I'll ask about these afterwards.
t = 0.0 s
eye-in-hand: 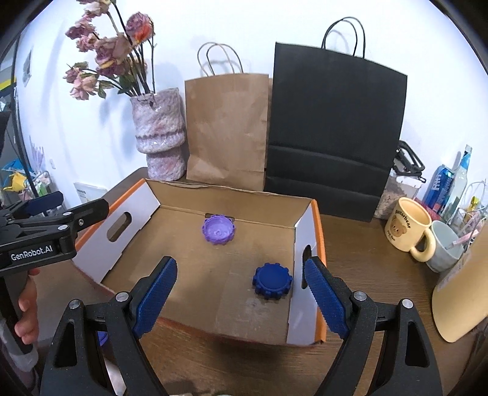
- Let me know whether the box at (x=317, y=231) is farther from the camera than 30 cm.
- no
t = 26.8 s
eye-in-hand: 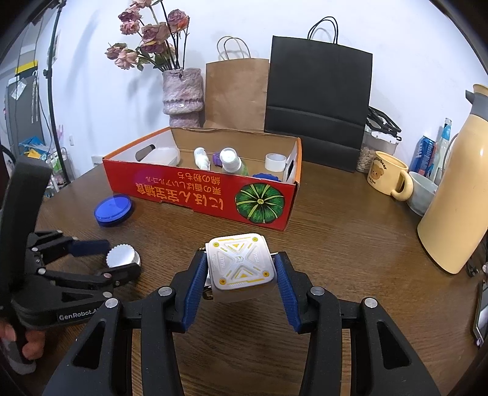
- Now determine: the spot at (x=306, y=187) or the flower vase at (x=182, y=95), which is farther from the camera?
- the flower vase at (x=182, y=95)
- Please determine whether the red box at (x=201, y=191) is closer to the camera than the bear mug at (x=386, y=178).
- yes
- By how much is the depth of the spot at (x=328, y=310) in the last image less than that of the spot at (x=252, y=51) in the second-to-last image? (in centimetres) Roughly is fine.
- 25 cm
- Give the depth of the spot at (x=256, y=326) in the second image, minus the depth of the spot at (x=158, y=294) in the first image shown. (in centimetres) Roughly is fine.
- 6 cm
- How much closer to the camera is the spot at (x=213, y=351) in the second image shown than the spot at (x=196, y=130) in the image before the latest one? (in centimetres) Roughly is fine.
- 30 cm
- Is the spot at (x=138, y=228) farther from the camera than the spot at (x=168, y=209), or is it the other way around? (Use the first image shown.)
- the spot at (x=168, y=209)
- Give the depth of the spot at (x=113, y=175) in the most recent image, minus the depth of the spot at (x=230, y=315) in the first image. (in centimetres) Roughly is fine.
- 6 cm
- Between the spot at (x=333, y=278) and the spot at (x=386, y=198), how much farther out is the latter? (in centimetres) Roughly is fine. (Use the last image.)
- approx. 15 cm
